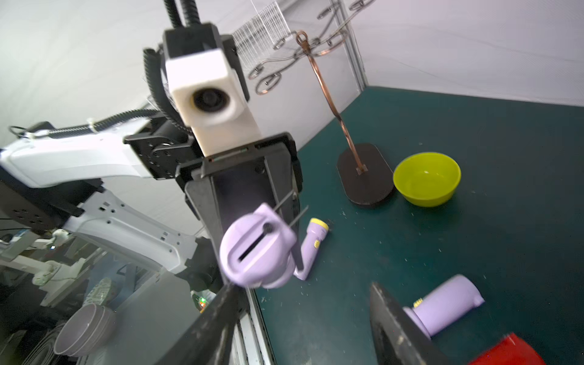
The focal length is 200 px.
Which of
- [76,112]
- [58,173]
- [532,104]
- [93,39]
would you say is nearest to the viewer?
[58,173]

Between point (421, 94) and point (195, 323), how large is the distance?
0.783 metres

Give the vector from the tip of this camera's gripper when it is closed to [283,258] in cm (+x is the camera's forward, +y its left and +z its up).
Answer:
(0.9, 0.8, 1.3)

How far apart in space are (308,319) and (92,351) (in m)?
0.687

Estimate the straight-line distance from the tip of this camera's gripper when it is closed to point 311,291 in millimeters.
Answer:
357

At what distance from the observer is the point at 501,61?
18.17 inches

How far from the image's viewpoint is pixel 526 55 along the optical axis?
1.386ft

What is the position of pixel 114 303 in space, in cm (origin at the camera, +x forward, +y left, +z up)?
(69.3, 62.9, -39.6)

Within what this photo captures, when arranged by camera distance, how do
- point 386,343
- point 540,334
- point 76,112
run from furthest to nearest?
point 76,112, point 540,334, point 386,343

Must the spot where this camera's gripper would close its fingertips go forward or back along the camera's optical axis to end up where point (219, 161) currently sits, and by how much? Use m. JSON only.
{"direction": "forward", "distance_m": 0.065}

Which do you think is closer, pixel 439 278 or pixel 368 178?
pixel 439 278

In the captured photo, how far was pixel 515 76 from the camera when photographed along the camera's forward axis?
458mm

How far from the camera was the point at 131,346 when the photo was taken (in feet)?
1.796

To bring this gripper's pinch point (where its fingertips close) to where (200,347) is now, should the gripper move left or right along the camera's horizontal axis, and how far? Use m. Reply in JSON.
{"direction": "left", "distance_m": 0.033}

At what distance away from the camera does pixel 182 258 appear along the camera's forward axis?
42.3 cm

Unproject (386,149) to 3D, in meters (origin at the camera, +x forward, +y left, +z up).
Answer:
(0.572, -0.243, 0.075)

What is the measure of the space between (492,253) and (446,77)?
18.71 inches

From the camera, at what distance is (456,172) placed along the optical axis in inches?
15.35

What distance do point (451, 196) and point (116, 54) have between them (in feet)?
2.778

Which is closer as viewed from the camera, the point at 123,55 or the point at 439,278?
the point at 439,278

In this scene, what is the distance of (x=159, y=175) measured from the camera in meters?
0.281

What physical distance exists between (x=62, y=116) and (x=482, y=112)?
107.3 centimetres

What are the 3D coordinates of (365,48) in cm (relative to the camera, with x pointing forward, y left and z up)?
(75.8, -24.6, 44.7)

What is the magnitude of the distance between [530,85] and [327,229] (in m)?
0.535

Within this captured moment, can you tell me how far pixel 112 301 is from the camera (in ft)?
2.282

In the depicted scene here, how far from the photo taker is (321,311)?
0.380m

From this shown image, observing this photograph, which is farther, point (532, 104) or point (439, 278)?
point (532, 104)
